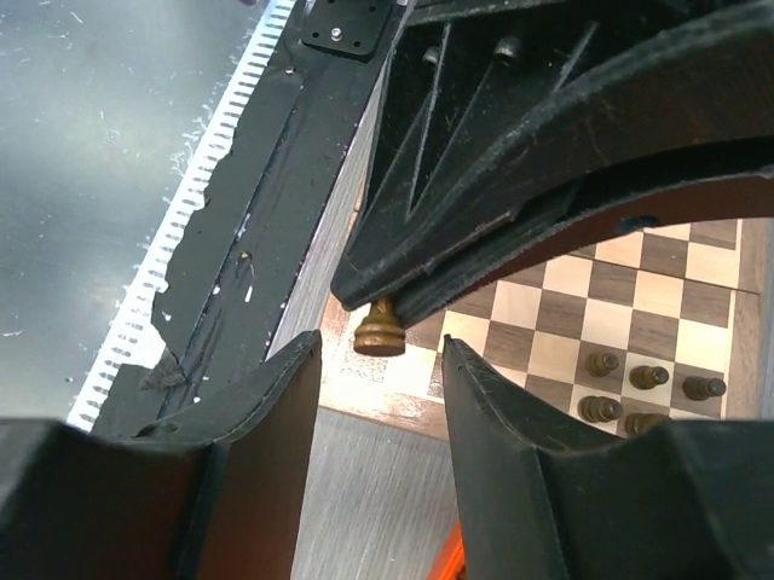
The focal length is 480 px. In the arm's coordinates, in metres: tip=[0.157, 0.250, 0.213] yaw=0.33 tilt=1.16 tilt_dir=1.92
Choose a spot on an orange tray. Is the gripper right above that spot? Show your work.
Orange tray: pixel (452, 555)
Spot straight below the gripper: (379, 346)
Error right in the picture ≈ 0.032 m
Error up in the picture ≈ -0.094 m
Picture right, in the arm's axes = (cos(yaw), sin(yaw)) = (cos(0.33), sin(0.33)) = (0.946, 0.324)
Picture up, in the arm's axes = (-sin(yaw), cos(yaw)) = (-0.324, 0.946)
Move = error right · picture right + error up · picture up = 0.032 · (0.946, 0.324) + (-0.094) · (-0.324, 0.946) = (0.061, -0.079) m
Goal = tip + move = (0.157, 0.250) + (0.061, -0.079) = (0.218, 0.171) m
Length of the move = √(0.061² + (-0.079)²) = 0.100 m
Lined up (within 0.02 m)? 0.100 ≥ 0.02, so no
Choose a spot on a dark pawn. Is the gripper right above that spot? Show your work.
Dark pawn: pixel (697, 387)
Spot straight below the gripper: (379, 346)
Error right in the picture ≈ 0.187 m
Error up in the picture ≈ 0.000 m
Picture right, in the arm's axes = (cos(yaw), sin(yaw)) = (cos(0.33), sin(0.33)) = (0.946, 0.324)
Picture up, in the arm's axes = (-sin(yaw), cos(yaw)) = (-0.324, 0.946)
Move = error right · picture right + error up · picture up = 0.187 · (0.946, 0.324) + 0.000 · (-0.324, 0.946) = (0.177, 0.061) m
Goal = tip + move = (0.157, 0.250) + (0.177, 0.061) = (0.334, 0.311) m
Length of the move = √(0.177² + 0.061²) = 0.187 m
Lined up (within 0.02 m)? 0.187 ≥ 0.02, so no
